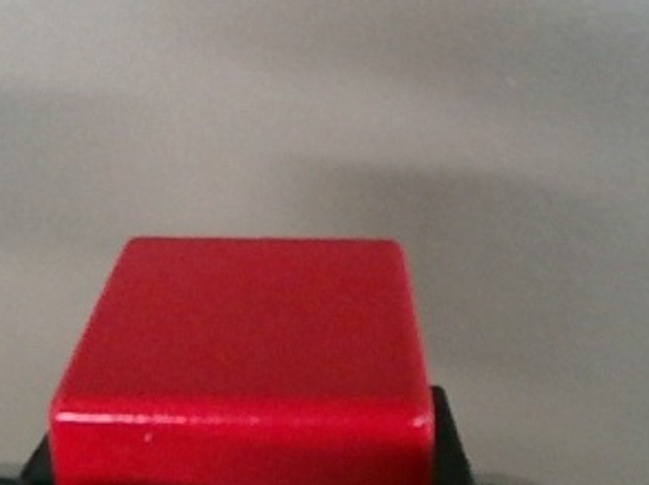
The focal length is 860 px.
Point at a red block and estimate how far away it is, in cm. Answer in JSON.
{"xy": [246, 417], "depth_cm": 11.2}
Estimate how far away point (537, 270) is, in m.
0.28
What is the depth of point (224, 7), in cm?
24.9
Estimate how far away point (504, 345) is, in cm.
28.3
